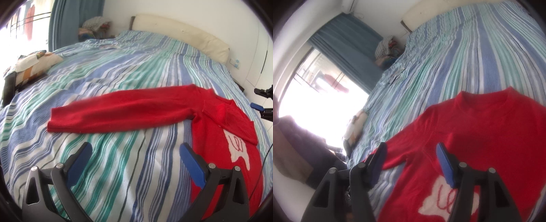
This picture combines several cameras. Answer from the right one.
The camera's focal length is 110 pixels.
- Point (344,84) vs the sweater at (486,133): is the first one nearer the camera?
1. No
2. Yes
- 1. No
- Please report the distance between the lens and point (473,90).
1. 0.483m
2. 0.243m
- 2. 0.243m
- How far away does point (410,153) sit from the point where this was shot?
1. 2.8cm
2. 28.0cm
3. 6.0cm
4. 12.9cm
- 2. 28.0cm
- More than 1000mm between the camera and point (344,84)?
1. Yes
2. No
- 1. Yes
